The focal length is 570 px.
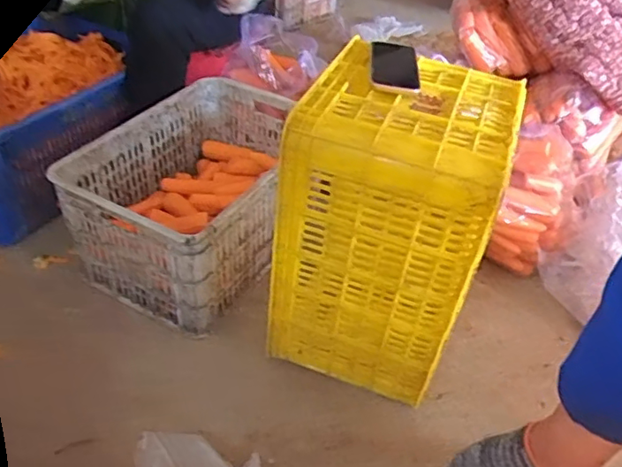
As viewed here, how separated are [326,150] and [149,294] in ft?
1.91

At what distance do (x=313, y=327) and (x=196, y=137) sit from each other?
756 millimetres

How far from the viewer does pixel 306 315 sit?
0.98m

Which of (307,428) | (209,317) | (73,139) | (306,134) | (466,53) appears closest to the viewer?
(306,134)

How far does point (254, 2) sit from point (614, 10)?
0.91 meters

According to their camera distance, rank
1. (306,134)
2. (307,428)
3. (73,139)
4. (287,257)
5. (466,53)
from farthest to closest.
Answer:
1. (466,53)
2. (73,139)
3. (307,428)
4. (287,257)
5. (306,134)

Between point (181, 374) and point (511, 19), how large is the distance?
1277 mm

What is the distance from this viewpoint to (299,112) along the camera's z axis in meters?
0.79

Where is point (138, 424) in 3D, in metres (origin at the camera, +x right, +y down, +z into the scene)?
(-0.300, 0.332, 0.984)

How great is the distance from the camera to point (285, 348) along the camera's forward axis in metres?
1.06

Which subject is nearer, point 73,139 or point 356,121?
point 356,121

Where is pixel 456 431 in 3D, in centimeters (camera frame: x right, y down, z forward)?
(26.1, 35.4, 101.6)

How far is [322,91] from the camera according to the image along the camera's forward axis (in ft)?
2.78

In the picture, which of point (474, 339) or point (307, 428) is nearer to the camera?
point (307, 428)

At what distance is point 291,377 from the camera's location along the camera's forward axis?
109.2cm

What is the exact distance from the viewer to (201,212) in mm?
1249

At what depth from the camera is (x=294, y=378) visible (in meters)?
1.09

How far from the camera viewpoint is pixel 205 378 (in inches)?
42.42

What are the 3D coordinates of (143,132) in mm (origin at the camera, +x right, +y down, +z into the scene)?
(-395, -239, 1335)

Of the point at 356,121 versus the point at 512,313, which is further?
the point at 512,313

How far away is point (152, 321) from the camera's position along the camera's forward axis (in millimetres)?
1203

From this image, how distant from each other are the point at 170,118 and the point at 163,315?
1.664ft

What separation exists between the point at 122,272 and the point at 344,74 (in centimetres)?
62.1
